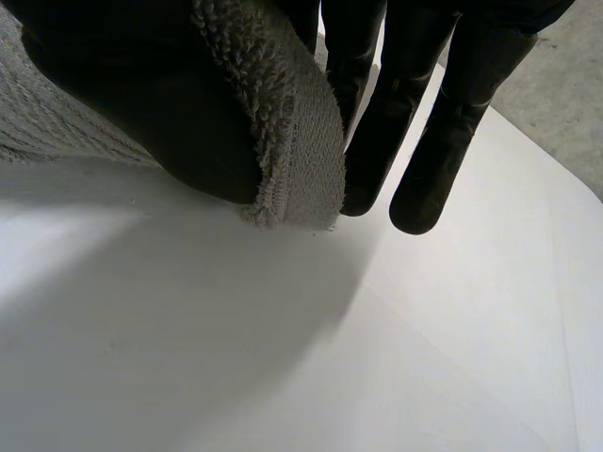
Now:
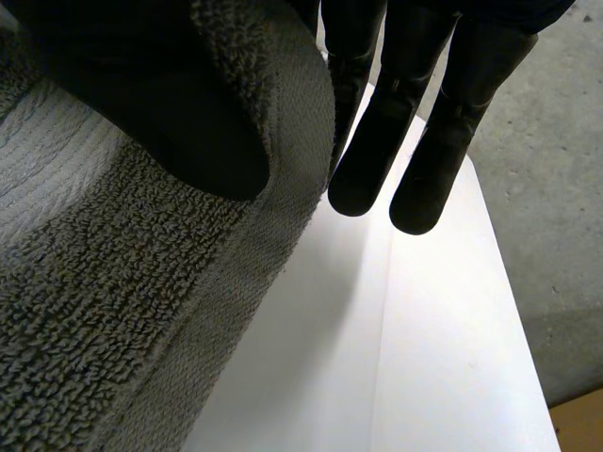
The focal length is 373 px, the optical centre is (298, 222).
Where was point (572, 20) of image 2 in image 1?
out of view
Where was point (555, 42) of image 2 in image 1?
out of view
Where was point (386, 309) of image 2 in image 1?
[564, 327]
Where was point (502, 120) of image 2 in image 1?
out of view
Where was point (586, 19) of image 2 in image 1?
out of view
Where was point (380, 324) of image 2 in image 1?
[561, 338]
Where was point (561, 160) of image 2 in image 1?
out of view
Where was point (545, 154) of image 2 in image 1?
out of view
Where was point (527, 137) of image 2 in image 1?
out of view
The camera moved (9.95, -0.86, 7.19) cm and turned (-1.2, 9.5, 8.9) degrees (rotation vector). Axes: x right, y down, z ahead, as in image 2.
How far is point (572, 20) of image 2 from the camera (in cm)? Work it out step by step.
Same point in image 1: out of view, so can't triangulate
Estimated depth ≈ 45.8 cm
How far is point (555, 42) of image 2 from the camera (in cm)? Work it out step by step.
Same point in image 1: out of view, so can't triangulate
Estimated depth ≈ 47.5 cm
